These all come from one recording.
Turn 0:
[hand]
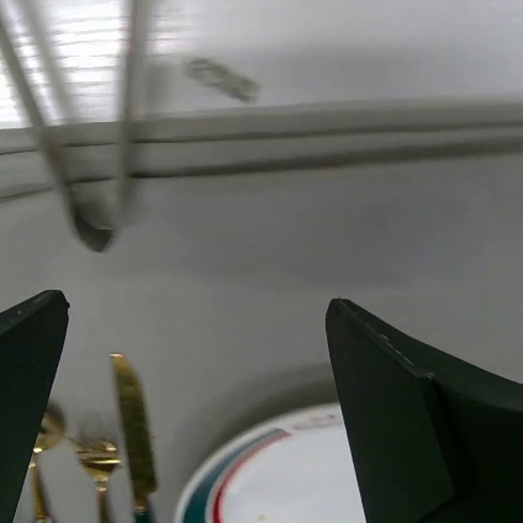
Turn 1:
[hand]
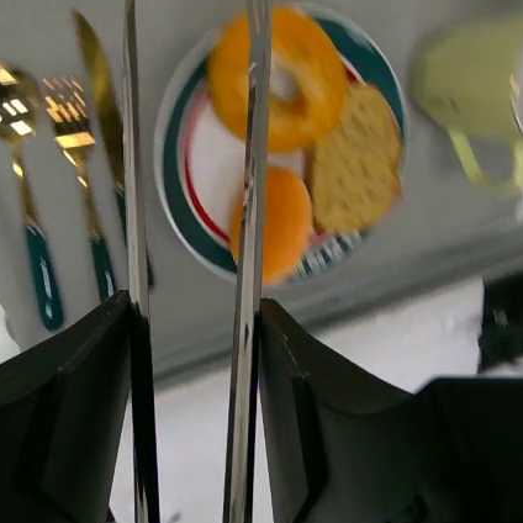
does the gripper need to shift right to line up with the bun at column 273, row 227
yes
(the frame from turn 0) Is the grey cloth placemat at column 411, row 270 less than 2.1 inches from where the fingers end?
no
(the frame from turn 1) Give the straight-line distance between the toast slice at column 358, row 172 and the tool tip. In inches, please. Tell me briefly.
Measured from the fingertips, the toast slice at column 358, row 172 is 10.0 inches away.
